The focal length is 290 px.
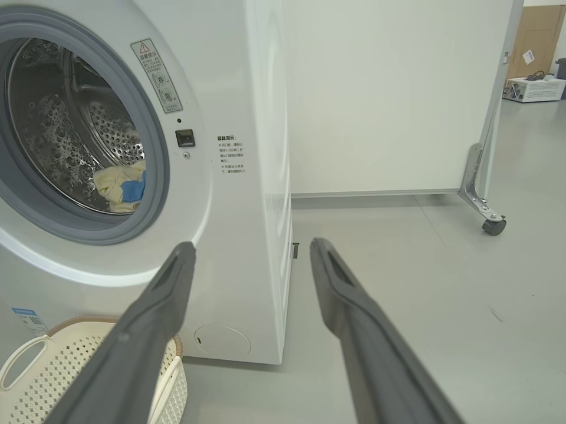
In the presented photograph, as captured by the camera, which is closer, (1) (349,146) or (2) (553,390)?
(2) (553,390)

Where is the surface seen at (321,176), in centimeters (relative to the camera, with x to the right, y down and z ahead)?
(13.5, -12.6, 106.1)

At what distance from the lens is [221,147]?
332 mm

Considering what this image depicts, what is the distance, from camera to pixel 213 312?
1.589ft

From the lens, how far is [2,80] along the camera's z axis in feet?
1.255

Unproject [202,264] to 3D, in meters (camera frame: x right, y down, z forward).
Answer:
(-0.121, 0.079, 0.430)

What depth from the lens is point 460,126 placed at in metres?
0.962

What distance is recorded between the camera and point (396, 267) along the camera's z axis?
82.8cm

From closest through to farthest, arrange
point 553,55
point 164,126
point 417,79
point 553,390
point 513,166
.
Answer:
point 164,126, point 553,390, point 417,79, point 513,166, point 553,55

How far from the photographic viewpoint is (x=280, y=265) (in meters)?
0.500

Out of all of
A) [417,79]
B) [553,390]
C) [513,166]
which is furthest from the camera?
[513,166]

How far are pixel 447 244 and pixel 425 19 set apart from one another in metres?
0.634

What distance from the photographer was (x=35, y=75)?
0.505 metres

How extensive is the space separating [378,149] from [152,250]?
80.9 cm

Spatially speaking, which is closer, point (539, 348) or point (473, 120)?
point (539, 348)

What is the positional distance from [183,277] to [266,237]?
307 millimetres

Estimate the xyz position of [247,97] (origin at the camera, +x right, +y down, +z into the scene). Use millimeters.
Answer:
(-37, -121, 304)

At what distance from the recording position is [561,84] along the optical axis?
2.393 meters

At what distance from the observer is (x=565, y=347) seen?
0.596 m

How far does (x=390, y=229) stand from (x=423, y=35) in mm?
572

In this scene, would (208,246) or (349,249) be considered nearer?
(208,246)

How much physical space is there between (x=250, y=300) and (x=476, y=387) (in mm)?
431

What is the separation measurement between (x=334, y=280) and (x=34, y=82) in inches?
27.80
